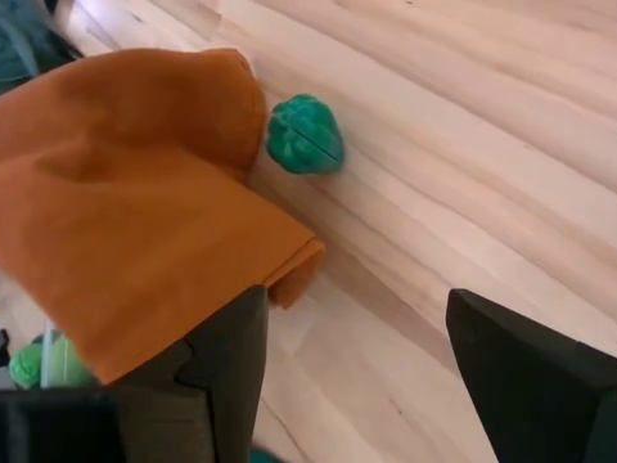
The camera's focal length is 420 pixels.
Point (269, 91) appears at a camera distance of 34.6 cm.
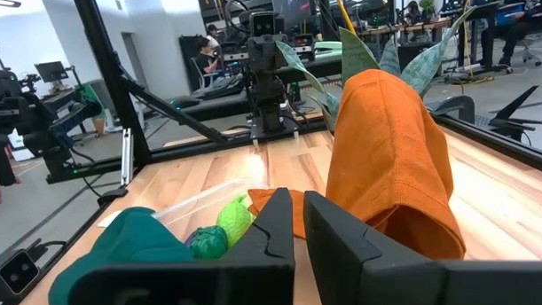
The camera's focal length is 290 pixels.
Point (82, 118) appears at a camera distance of 85.4 cm.
